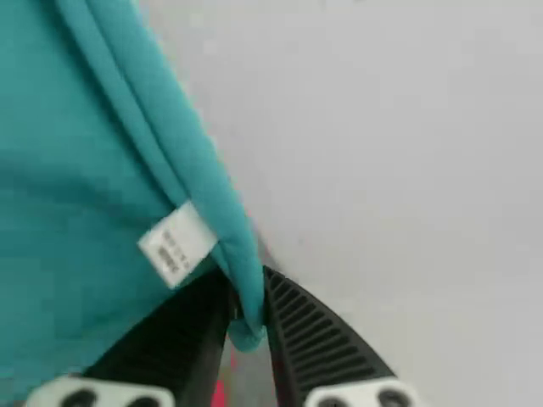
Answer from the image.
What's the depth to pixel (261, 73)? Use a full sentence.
The camera sees pixel (261, 73) at a depth of 504 mm.
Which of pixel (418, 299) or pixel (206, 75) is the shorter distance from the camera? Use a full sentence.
Comparing pixel (418, 299) and pixel (206, 75), the smaller distance from the camera belongs to pixel (206, 75).
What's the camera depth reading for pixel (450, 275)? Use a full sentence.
Relative to the camera, pixel (450, 275) sits at a depth of 649 mm.
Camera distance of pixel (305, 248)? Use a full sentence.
The depth of pixel (305, 248) is 692 mm.
